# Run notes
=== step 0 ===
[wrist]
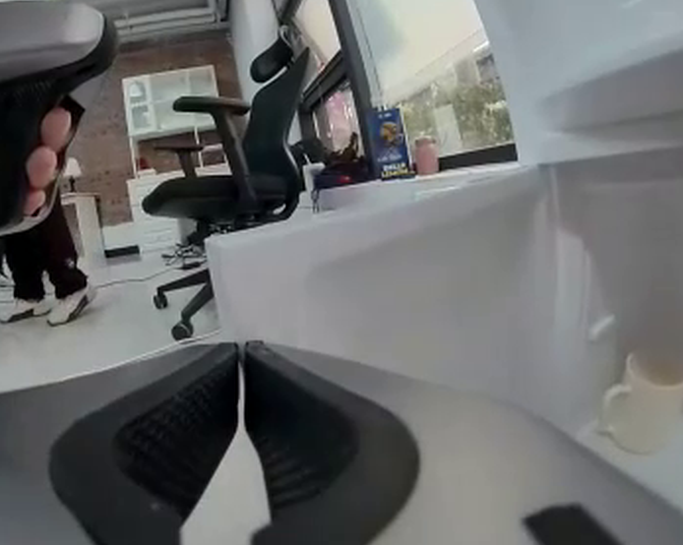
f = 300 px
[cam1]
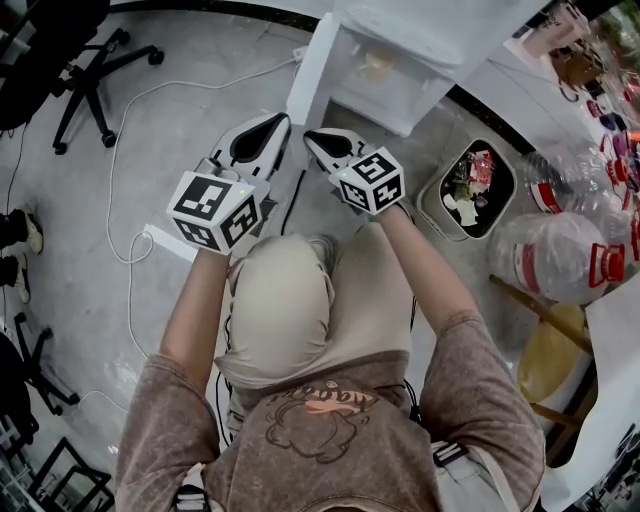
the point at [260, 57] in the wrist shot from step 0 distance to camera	4 ft
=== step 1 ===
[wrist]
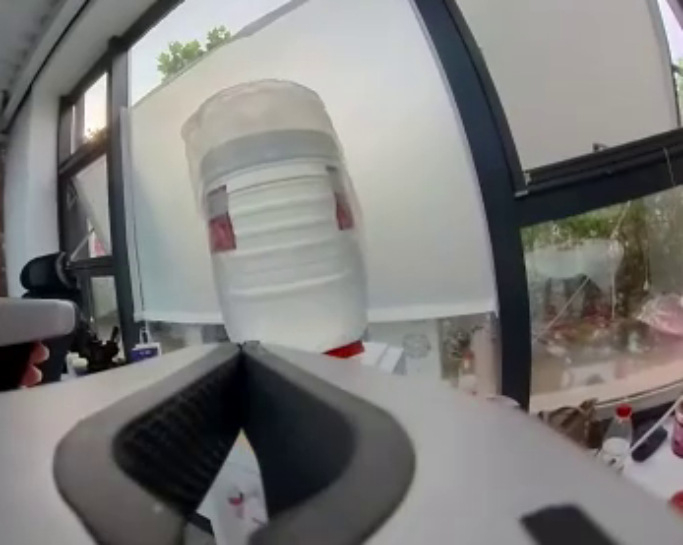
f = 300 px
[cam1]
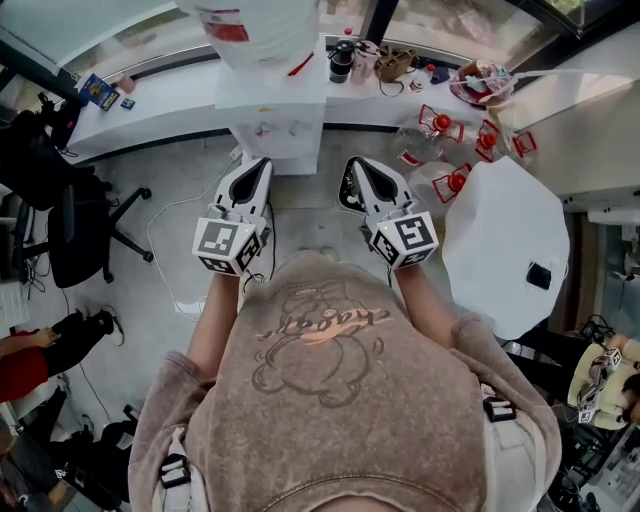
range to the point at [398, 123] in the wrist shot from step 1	3 ft
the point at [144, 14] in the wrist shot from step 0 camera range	6 ft
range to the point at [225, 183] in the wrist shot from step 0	3 ft
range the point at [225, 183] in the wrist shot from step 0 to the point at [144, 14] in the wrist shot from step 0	11 ft
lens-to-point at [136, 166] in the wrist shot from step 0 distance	8 ft
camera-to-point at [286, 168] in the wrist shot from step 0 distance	3 ft
